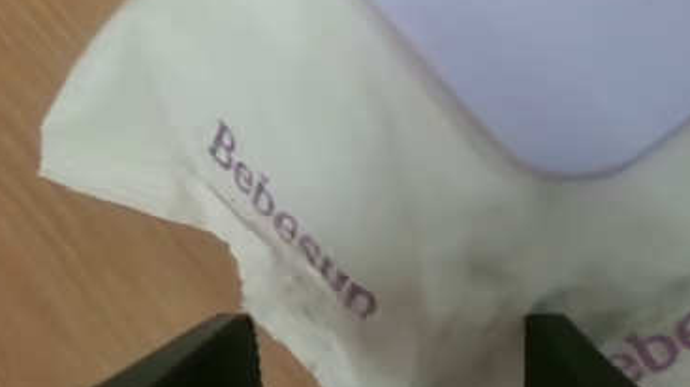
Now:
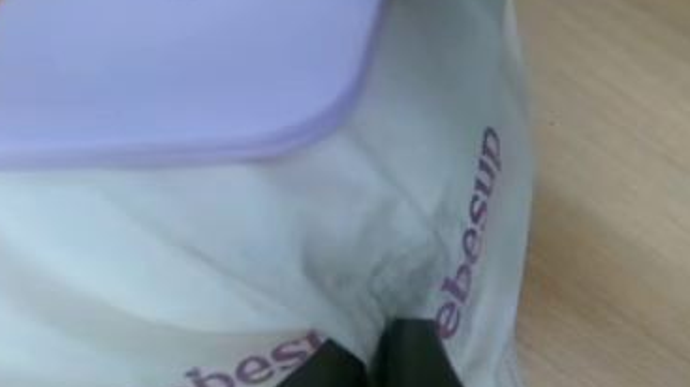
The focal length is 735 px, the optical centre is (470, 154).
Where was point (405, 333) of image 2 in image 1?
on the gripper
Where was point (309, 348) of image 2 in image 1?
moved
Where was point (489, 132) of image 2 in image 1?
moved
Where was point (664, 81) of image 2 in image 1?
out of view
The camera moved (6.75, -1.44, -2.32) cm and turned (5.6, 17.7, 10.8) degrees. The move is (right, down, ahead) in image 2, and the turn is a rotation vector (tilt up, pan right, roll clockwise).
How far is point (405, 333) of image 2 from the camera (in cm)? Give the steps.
Same point in image 1: it moves with the camera, so can't triangulate
Estimated depth ≈ 11.4 cm
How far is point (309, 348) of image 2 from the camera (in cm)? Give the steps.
Same point in image 1: it moved, so can't triangulate
Estimated depth ≈ 11.1 cm
